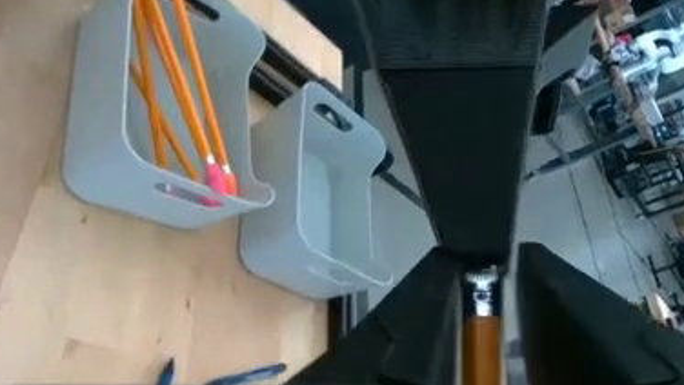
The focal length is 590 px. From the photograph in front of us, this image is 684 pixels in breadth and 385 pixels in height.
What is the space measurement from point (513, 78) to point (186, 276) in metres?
0.438

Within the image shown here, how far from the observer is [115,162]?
40.6 centimetres

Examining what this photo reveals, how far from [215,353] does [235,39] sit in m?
0.283

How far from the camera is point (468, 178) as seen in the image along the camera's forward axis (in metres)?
0.103

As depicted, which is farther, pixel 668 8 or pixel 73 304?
pixel 668 8

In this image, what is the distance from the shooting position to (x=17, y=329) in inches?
15.38

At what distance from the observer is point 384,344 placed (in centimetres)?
6.8

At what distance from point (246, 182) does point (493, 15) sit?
42.8cm

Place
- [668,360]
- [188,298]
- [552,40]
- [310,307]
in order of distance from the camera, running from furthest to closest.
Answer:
1. [310,307]
2. [188,298]
3. [552,40]
4. [668,360]

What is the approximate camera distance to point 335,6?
2069 mm

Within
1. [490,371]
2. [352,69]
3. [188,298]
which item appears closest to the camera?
[490,371]

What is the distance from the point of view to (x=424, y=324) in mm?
72

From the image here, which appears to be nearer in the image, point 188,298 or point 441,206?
point 441,206

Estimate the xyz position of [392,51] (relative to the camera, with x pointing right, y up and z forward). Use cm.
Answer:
(0.9, 2.6, 10.7)

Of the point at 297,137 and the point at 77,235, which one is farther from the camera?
the point at 297,137

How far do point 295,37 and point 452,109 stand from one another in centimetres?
69.4

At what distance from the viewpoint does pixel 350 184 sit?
2.269ft

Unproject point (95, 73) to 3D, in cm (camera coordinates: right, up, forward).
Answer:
(-17.8, 8.8, 45.6)

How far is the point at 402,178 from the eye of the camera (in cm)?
278.3

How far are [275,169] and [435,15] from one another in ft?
1.526

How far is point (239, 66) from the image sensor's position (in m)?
0.572

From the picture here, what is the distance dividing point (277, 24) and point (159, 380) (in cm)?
45.5

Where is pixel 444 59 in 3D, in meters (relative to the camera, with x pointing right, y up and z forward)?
(0.019, 0.024, 0.105)
